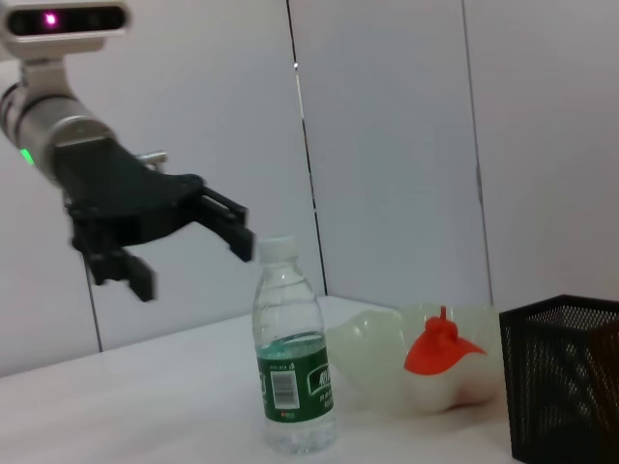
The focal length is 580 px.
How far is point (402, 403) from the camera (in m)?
0.543
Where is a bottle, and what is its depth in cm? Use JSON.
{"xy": [288, 326], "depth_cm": 47.0}
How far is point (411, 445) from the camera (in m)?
0.471
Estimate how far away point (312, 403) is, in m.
0.472
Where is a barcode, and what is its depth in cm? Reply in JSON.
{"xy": [282, 381], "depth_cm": 46.9}
